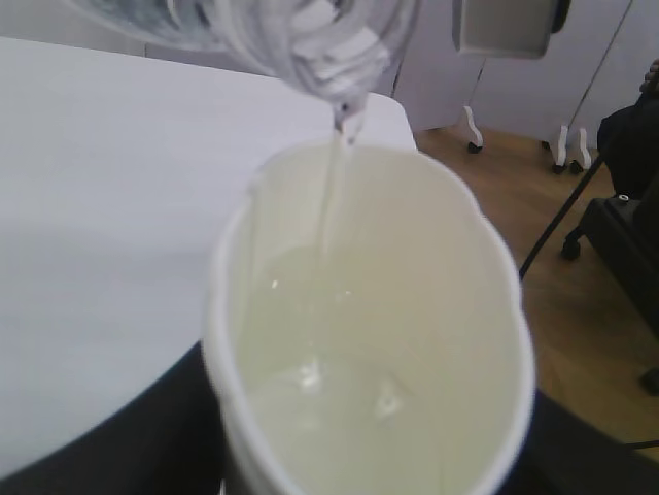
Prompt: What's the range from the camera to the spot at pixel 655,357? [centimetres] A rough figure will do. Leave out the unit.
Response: 121

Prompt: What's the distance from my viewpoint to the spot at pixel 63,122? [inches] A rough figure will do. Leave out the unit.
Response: 15

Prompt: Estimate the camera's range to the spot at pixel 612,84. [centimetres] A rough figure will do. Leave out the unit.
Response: 187

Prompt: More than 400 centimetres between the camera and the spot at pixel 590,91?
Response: no

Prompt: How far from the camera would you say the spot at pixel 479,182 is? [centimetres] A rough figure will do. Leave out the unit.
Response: 171

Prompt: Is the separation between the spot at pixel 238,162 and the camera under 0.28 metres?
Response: no

